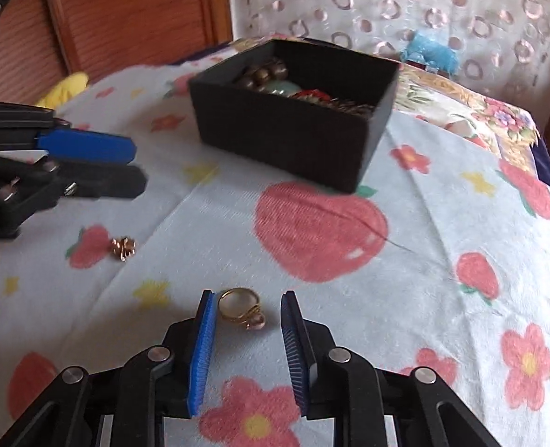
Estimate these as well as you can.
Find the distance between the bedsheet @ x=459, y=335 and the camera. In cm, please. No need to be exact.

Roughly 12 cm.

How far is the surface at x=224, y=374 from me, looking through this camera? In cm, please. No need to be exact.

Roughly 11 cm.

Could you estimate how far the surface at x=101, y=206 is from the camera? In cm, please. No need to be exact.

Roughly 18 cm.

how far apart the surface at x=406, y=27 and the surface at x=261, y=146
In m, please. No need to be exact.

Roughly 1.95 m.

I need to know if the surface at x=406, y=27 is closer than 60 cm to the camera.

No.

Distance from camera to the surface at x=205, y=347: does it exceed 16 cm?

No.

